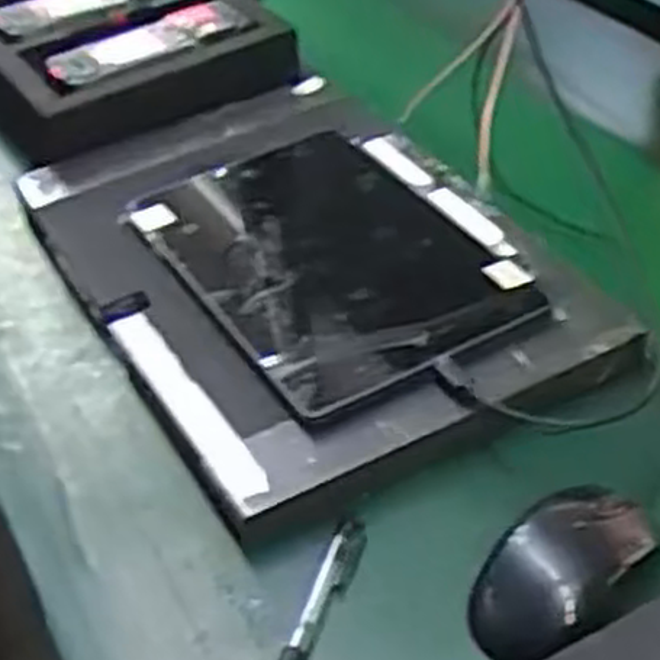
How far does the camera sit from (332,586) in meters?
0.528

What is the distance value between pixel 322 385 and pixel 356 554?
93 millimetres

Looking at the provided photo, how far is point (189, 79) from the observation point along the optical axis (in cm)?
82.9

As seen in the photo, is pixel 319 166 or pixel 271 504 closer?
pixel 271 504

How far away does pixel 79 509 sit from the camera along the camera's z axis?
0.574m

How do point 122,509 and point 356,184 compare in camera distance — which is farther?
point 356,184

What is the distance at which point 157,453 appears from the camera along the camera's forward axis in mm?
592

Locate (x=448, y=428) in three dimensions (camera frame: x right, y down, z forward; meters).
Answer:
(0.062, 0.051, 0.569)

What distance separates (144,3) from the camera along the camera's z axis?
89.6 cm

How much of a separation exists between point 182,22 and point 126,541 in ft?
1.487

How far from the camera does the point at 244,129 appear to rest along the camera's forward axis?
2.626 feet

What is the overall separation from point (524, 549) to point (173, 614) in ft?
0.558

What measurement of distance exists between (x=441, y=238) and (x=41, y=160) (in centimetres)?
32.5

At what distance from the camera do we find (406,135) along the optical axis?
0.785 metres

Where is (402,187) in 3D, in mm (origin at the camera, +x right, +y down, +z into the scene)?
(47, -92, 709)

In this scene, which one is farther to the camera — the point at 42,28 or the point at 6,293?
the point at 42,28

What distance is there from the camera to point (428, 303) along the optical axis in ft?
2.006

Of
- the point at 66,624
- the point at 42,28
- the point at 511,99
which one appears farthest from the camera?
the point at 42,28

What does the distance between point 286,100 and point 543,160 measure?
0.668ft

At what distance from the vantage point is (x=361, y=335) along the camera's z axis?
60.8 cm

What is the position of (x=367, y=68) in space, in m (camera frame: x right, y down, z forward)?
(0.043, -0.301, 1.259)

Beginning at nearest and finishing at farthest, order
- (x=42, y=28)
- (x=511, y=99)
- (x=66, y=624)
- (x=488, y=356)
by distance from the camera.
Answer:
1. (x=66, y=624)
2. (x=488, y=356)
3. (x=511, y=99)
4. (x=42, y=28)

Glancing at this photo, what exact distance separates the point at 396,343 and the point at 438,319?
2.7 centimetres
